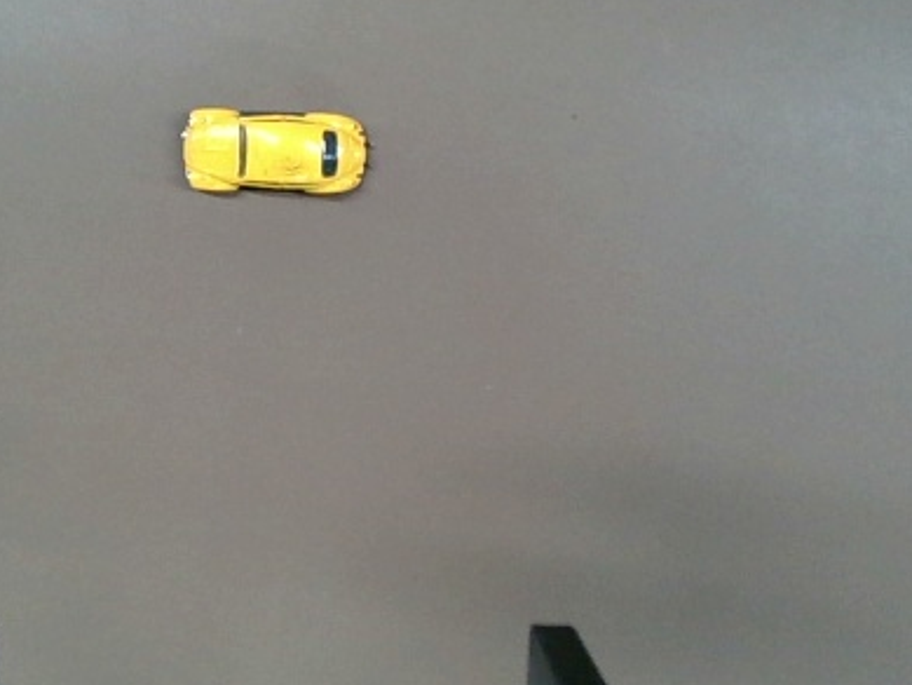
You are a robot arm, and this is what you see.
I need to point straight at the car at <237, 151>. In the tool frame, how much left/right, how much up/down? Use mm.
left: 38, then up: 110
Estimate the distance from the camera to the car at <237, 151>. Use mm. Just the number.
519
